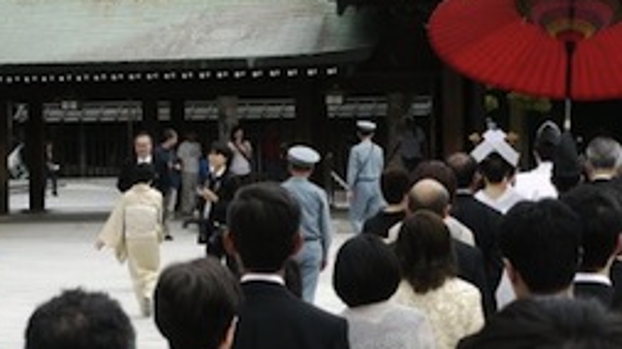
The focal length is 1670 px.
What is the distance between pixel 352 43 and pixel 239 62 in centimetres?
196

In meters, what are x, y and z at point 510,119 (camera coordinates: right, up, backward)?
(4.49, 1.25, -37.56)

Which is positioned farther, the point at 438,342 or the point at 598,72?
the point at 598,72

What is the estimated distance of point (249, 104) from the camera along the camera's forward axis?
39.9 m

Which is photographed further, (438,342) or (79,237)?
(79,237)

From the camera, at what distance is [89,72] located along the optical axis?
29.4m

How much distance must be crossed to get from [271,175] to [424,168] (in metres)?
21.6

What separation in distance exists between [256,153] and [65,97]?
621cm

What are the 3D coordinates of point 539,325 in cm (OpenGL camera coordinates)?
(31, -20, -224)

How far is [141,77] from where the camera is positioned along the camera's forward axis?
29.9 meters

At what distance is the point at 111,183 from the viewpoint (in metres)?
45.0

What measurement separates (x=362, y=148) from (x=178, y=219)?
11593mm

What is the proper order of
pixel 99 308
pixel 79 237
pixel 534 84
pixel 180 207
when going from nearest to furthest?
pixel 99 308 < pixel 534 84 < pixel 79 237 < pixel 180 207

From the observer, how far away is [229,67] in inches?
1128

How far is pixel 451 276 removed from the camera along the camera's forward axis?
20.2 ft

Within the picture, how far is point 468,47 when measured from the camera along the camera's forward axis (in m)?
9.63

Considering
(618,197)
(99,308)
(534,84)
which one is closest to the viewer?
(99,308)

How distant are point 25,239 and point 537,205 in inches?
820

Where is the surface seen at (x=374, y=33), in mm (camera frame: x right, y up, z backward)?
(1111, 2457, -29019)

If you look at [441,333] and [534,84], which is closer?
[441,333]

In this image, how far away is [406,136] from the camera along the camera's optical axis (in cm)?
2561

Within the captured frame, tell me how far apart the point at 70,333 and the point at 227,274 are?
2.51ft

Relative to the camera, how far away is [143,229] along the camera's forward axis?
46.6 ft
